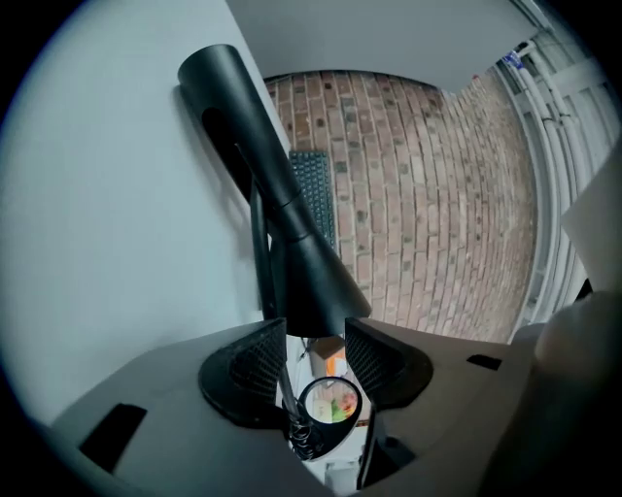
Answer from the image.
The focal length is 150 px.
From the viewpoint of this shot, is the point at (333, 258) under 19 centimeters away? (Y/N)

Y

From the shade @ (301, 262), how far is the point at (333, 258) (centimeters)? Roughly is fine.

approximately 3 centimeters

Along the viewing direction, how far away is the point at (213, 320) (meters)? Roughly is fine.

approximately 0.08 meters

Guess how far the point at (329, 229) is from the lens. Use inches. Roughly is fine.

approximately 18 inches

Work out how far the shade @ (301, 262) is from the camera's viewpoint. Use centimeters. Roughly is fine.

approximately 12 centimeters

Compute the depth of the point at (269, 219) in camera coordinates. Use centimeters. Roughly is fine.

approximately 11 centimeters

